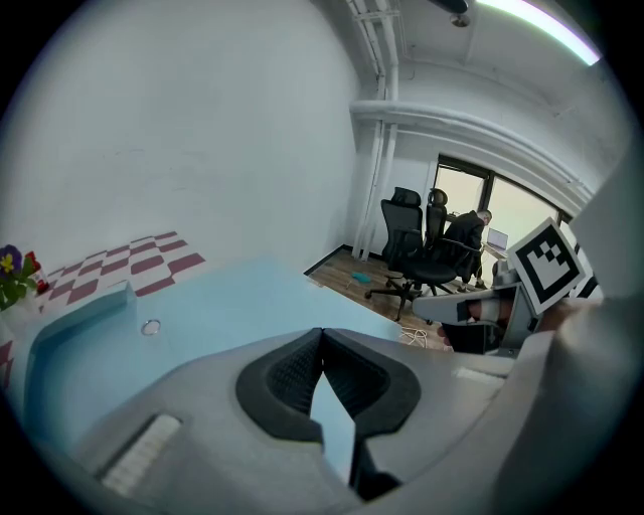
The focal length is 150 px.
Point 327,212 — depth?
About 165.6 cm from the camera.

does point 327,136 sit closer to the lens than point 207,252 does
(yes/no)
No

the depth at point 198,158?
Approximately 44.8 cm.

What depth does the camera see point 449,188 at?
177.2 cm, roughly.

What distance separates point 379,137 from the camera?
Maybe 157.1 cm.

